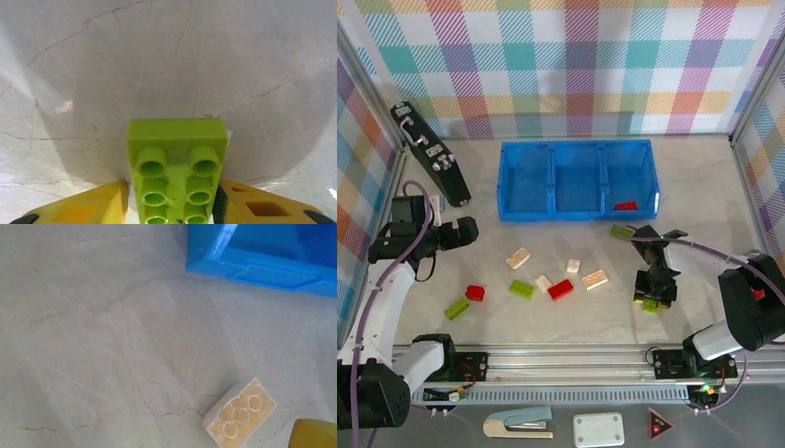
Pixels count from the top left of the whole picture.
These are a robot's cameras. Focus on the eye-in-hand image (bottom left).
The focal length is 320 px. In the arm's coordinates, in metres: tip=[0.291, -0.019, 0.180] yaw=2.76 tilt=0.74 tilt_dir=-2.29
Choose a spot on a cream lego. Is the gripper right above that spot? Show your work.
Cream lego: pixel (239, 416)
Going straight down, the gripper lands at: (68, 411)
Offset right in the image ≈ 0.139 m
Offset up in the image ≈ -0.007 m
Image right, in the arm's axes = (cos(yaw), sin(yaw)) = (cos(2.76), sin(2.76)) = (-0.928, 0.372)
Image up, in the arm's axes = (-sin(yaw), cos(yaw)) = (-0.372, -0.928)
Move = offset right · image right + offset up · image up = 0.139 · (-0.928, 0.372) + (-0.007) · (-0.372, -0.928) = (-0.126, 0.058) m
New position = tip + move = (0.291, -0.019) + (-0.126, 0.058) = (0.165, 0.039) m
Length of the move = √((-0.126)² + 0.058²) = 0.139 m
Lined up (within 0.02 m)? 0.139 ≥ 0.02, so no
